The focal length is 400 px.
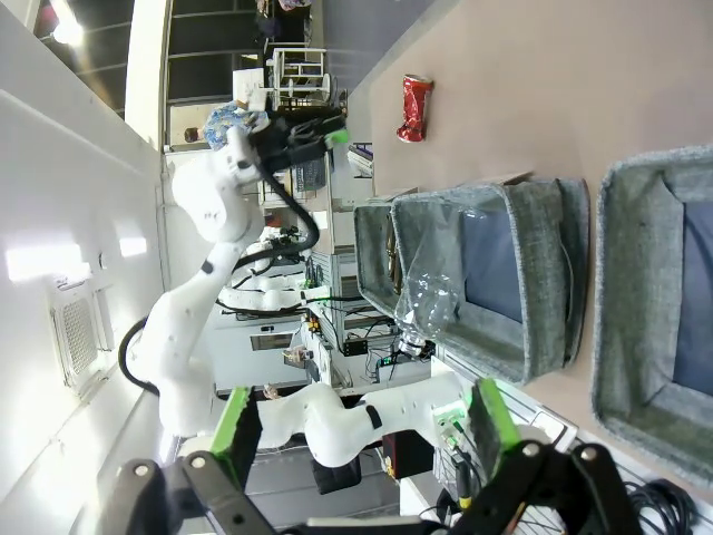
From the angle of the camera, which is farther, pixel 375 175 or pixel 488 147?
pixel 375 175

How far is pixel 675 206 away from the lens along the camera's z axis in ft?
0.849

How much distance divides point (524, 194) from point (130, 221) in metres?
4.451

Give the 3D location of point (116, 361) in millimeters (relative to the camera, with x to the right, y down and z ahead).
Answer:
(-2153, 776, 3109)

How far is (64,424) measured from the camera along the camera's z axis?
1985mm

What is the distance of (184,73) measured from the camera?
187.54 inches

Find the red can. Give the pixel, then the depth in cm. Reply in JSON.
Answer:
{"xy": [414, 108], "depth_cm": 68.1}

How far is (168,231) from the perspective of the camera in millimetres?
5137

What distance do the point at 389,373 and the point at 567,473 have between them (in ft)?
7.966

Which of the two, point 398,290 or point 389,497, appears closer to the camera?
point 398,290

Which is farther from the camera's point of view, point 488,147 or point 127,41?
point 127,41

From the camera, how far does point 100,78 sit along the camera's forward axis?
4158 millimetres

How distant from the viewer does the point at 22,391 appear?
160.7cm

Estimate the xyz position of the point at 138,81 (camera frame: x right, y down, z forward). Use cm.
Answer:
(-292.1, -258.9, 441.0)

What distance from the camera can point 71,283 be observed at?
95.88 inches

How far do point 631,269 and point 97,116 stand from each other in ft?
12.892

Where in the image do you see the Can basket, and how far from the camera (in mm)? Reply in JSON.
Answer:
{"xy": [624, 302], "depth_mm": 292}

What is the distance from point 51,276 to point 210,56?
4032mm

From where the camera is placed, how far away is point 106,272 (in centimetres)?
313.6
